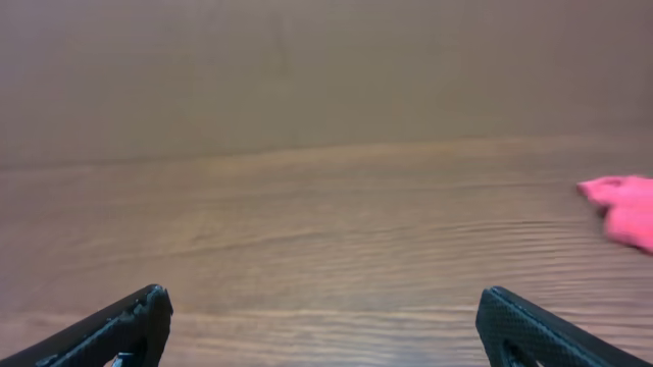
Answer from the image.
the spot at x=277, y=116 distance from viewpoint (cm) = 61.9
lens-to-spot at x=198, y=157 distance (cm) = 66.9
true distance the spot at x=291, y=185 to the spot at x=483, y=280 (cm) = 31.1
